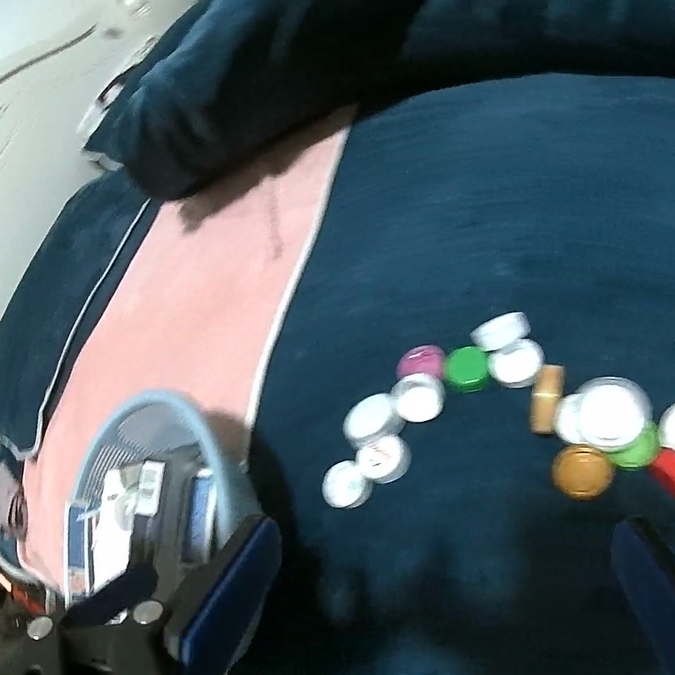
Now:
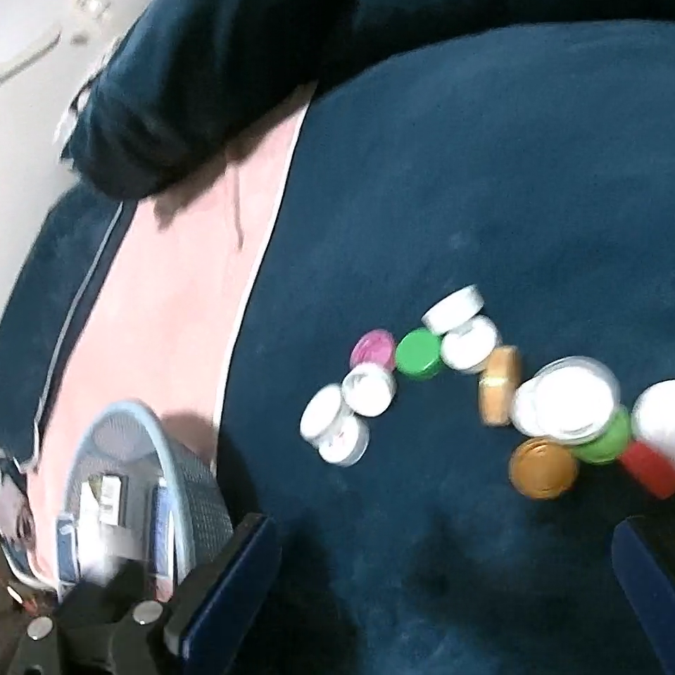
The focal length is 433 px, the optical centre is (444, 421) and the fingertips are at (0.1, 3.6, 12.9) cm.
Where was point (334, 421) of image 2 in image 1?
[383, 425]
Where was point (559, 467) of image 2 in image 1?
[596, 471]
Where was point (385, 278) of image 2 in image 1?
[430, 297]
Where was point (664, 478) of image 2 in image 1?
out of view
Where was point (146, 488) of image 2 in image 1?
[184, 478]
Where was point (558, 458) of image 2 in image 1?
[595, 463]
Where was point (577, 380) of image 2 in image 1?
[614, 396]
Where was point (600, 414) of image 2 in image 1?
[632, 427]
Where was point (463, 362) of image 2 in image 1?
[510, 377]
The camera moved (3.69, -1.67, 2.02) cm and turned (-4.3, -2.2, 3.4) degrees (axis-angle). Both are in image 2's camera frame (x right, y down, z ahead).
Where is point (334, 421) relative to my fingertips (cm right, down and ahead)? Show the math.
Same point in image 1: (383, 425)
Lens distortion: small
Corrected for the turn = (383, 425) rotated by (4.3, 2.2, -3.4) degrees = (399, 396)
Shift in x = 399 - 334 = 65 px
Pixels from centre = 399 - 444 = -45 px
Depth = (focal length * move right - pixels from centre * move ahead) / shift = (433 * 3.69 - (-45) * 2.02) / 65 = (1597.77 - (-90.9)) / 65 = 1688.67 / 65 = 26.0 cm
Right of the camera: about -6.8 cm
Down from the camera: about 0.0 cm
From the fingertips = (right, down, depth) - fingertips = (-6.8, 0.0, 26.0) - (0.1, 3.6, 12.9) = (-6.9, -3.6, 13.1) cm
Between the fingers? no
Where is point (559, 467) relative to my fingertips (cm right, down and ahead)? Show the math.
Same point in image 1: (596, 471)
Lens distortion: too large to triangulate
Estimated depth: about 18.9 cm
Right of the camera = (x - centre x) * depth / focal length = (559 - 444) * 18.9 / 433 = 5.0 cm
Down from the camera = (y - centre y) * depth / focal length = (467 - 421) * 18.9 / 433 = 2.0 cm
From the fingertips = (right, down, depth) - fingertips = (5.0, 2.0, 18.9) - (0.1, 3.6, 12.9) = (4.9, -1.6, 6.0) cm
Between the fingers? no
